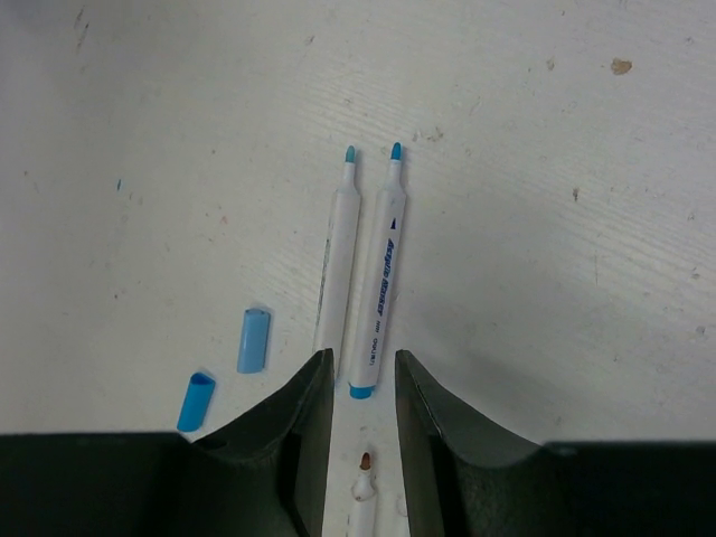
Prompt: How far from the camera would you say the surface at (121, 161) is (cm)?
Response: Approx. 24.3 centimeters.

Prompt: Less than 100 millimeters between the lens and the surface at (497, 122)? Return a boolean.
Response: False

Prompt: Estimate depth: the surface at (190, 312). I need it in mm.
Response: Approx. 236 millimeters.

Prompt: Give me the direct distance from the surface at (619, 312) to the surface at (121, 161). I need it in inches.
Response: Approx. 10.1 inches.

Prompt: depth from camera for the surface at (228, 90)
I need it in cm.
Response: Approx. 21.5 centimeters.

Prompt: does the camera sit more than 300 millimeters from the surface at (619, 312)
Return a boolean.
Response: False

